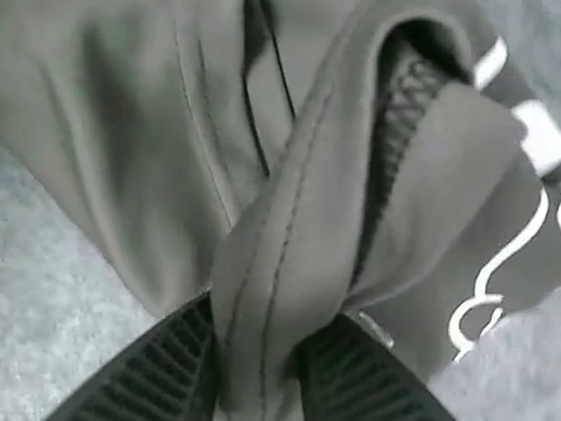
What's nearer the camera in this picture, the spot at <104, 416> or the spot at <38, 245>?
the spot at <104, 416>
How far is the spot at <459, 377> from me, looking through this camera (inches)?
9 inches
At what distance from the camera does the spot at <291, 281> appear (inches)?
4 inches
